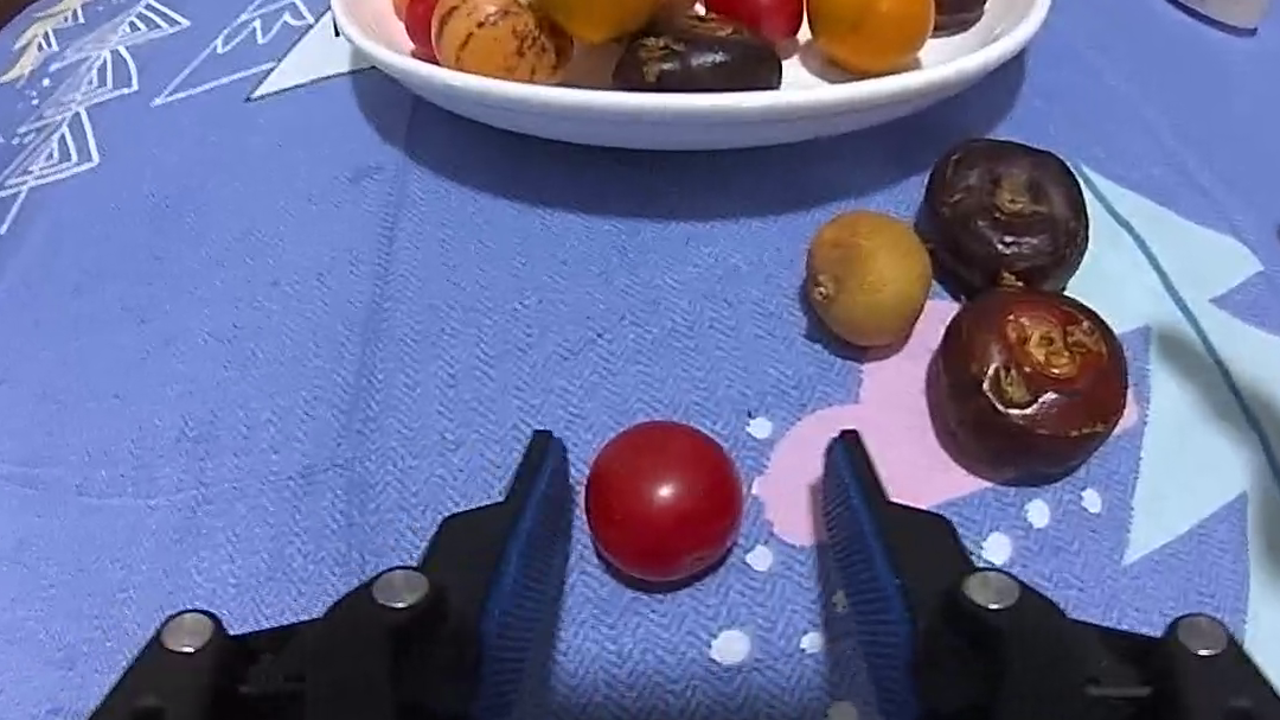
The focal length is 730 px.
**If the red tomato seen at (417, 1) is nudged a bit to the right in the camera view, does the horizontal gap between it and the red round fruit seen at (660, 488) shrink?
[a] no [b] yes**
b

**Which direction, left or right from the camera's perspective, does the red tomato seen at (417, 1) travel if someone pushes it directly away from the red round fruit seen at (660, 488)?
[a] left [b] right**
a

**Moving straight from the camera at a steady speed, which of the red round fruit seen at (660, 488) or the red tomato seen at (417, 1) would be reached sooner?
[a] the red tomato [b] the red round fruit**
b

